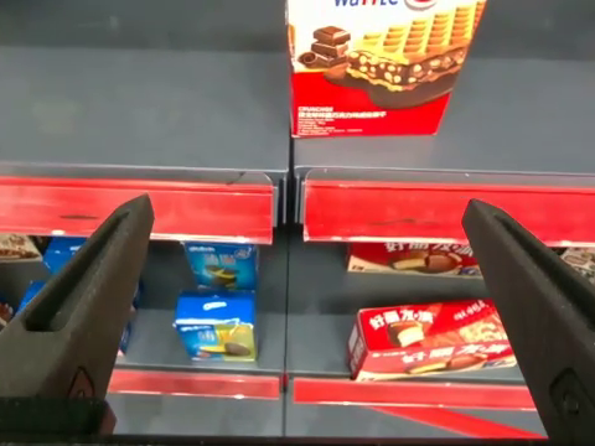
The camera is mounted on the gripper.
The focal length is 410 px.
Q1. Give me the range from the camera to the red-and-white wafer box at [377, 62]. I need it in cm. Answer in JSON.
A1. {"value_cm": 22.6}

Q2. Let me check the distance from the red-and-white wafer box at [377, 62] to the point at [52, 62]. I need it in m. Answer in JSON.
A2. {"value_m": 0.261}

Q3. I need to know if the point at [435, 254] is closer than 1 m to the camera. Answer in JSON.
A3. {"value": true}

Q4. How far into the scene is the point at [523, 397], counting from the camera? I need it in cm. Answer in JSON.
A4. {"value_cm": 57.0}

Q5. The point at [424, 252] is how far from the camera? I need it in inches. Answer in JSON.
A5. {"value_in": 24.6}

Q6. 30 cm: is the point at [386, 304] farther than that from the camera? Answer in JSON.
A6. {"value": true}

